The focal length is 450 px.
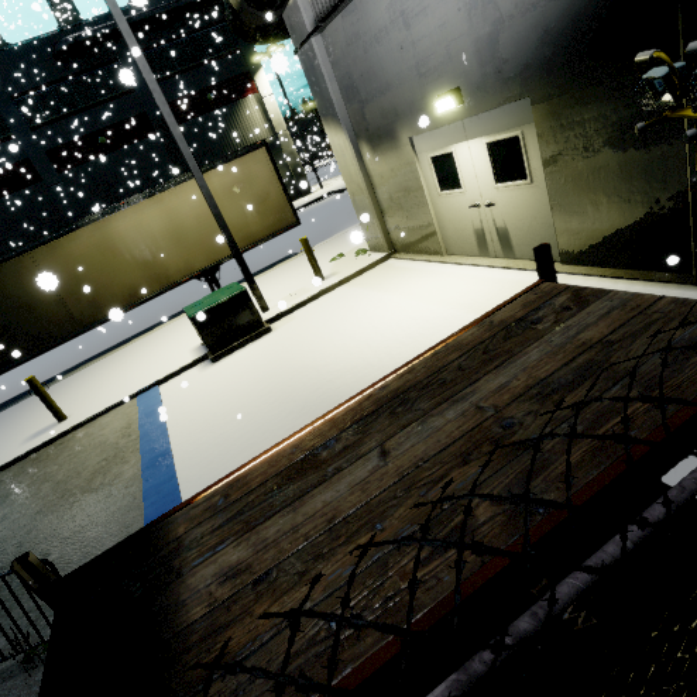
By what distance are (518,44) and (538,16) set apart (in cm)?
41

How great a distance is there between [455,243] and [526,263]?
196 cm

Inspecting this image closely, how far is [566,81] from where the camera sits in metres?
5.85

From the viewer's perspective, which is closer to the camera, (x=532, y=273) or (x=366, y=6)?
(x=532, y=273)

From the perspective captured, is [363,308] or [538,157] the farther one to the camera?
[363,308]

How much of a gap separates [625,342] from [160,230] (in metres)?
14.3

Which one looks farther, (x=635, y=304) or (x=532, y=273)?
(x=532, y=273)

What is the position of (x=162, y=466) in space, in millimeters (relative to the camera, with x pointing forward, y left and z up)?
(6487, 2742, -1747)

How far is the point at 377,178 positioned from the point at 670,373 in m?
10.1

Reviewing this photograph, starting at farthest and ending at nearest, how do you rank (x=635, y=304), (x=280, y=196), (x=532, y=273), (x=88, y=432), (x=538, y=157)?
(x=280, y=196), (x=88, y=432), (x=532, y=273), (x=538, y=157), (x=635, y=304)

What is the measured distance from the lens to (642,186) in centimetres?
570

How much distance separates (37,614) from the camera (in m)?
4.64

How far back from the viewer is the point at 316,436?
1812 millimetres

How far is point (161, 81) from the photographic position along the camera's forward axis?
30.8 metres

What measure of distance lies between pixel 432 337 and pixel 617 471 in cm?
580

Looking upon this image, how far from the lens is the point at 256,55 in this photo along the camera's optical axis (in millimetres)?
31872

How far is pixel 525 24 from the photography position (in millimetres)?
5938

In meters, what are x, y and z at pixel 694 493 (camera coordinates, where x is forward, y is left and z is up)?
(1.00, -0.75, -0.32)

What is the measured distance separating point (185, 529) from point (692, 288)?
6.21 metres

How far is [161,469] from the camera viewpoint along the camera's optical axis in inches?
253

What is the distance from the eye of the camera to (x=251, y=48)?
32.6 m

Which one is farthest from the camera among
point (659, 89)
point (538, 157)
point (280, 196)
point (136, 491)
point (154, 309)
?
point (154, 309)

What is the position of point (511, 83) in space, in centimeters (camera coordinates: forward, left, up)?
(652, -225, 366)
